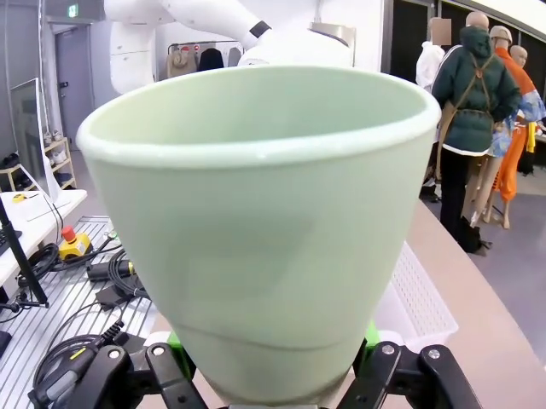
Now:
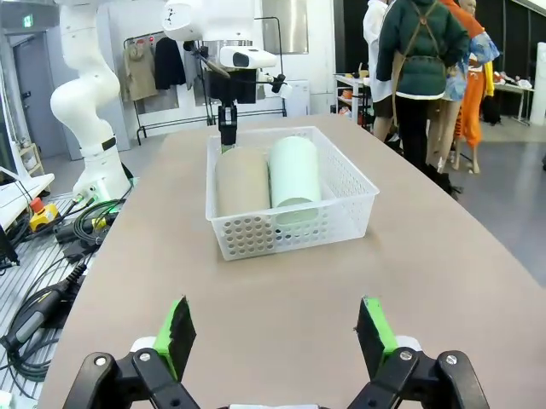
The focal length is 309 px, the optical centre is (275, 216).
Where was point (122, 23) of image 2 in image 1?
[169, 30]
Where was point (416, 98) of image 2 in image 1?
[462, 153]
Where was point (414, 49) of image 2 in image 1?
[466, 103]
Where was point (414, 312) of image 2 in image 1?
out of view
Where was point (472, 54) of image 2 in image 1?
[520, 111]
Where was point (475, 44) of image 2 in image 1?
[525, 102]
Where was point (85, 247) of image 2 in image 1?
[121, 295]
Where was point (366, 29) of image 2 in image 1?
[419, 73]
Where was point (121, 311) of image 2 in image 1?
out of view
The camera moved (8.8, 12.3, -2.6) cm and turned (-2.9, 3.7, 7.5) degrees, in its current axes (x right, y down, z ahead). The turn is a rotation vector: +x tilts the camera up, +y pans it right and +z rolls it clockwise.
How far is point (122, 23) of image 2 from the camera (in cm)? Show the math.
Same point in image 1: (169, 30)
Lens distortion: too large to triangulate
Estimated depth ≈ 308.3 cm
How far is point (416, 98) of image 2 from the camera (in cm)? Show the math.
Same point in image 1: (462, 153)
Lens distortion: too large to triangulate
Estimated depth ≈ 160.7 cm
